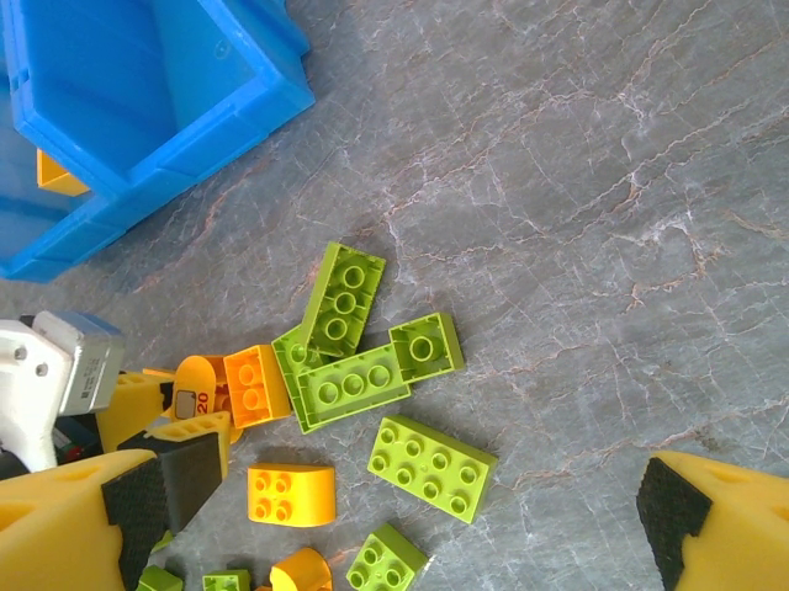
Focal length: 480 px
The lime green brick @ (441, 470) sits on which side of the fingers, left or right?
right
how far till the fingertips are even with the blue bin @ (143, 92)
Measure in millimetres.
338
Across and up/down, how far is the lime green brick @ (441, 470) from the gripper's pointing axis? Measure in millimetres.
right: 21, then down: 118
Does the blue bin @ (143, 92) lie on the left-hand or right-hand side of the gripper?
left
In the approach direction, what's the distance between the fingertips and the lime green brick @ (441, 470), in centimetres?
11.2
